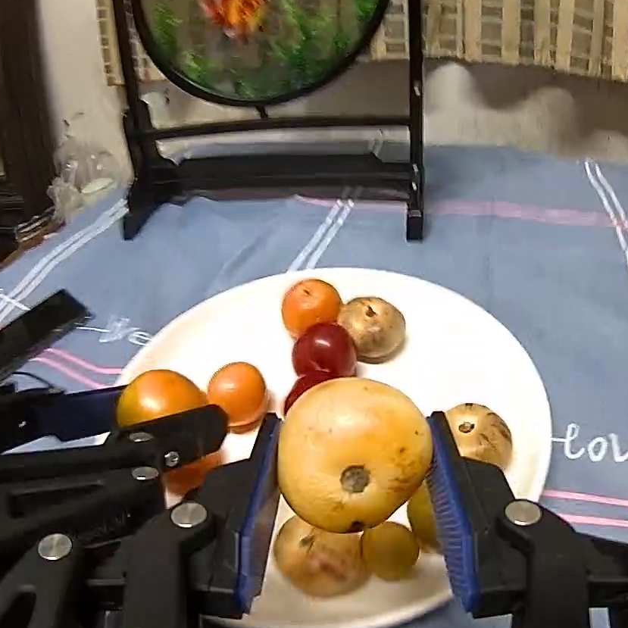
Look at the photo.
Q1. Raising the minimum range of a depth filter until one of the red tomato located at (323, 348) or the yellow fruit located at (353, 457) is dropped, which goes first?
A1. the yellow fruit

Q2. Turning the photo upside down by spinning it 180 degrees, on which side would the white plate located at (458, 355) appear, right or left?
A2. left

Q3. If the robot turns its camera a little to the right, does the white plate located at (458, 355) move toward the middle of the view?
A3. yes

